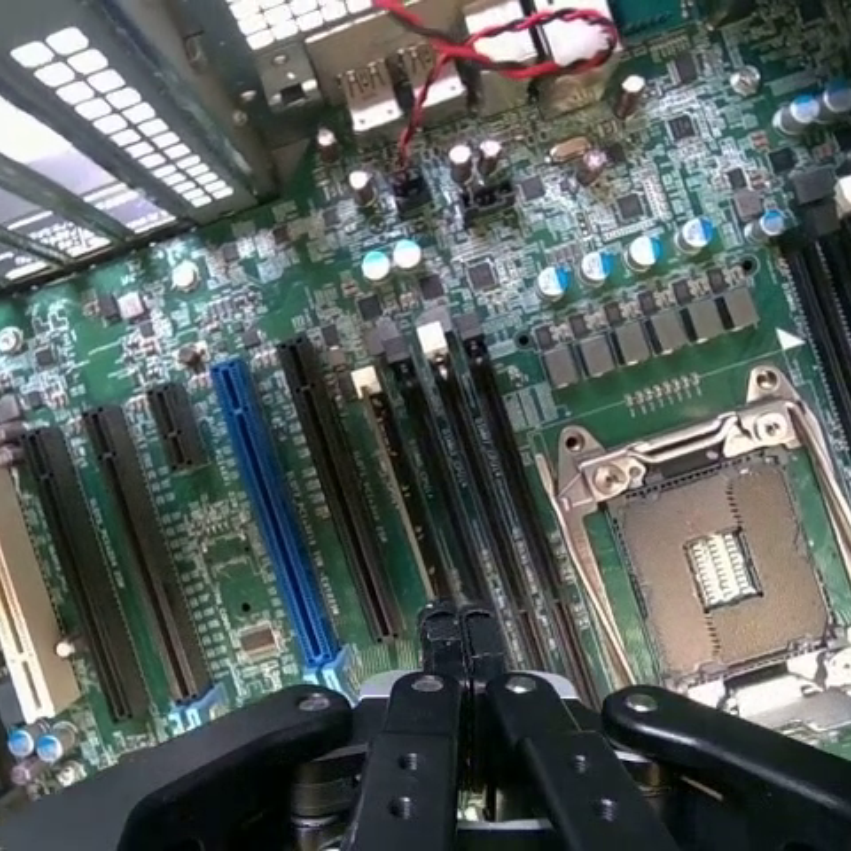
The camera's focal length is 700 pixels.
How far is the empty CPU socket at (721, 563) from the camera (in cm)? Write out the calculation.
Real size ≈ 7.6 cm
Edges: (679, 426), (759, 687)
Size in pixels = √((759 - 679)² + (687 - 426)²) = 273 px
Depth = focal length · real size / size in pixels = 700 · 7.6 / 273 = 19.5 cm
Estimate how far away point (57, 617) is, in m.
0.211
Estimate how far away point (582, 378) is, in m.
0.199
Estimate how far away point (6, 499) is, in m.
0.205
